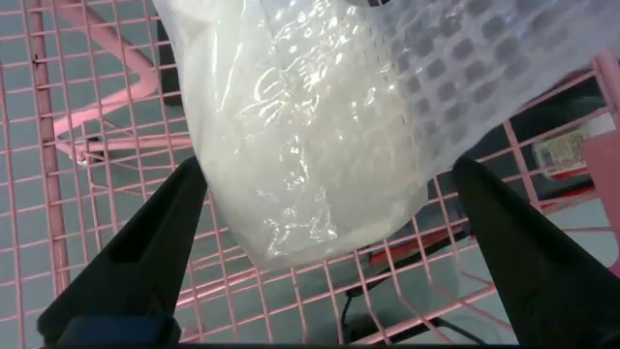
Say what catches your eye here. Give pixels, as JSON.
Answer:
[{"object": "white bag", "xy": [310, 126]}]

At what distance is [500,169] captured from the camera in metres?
0.362
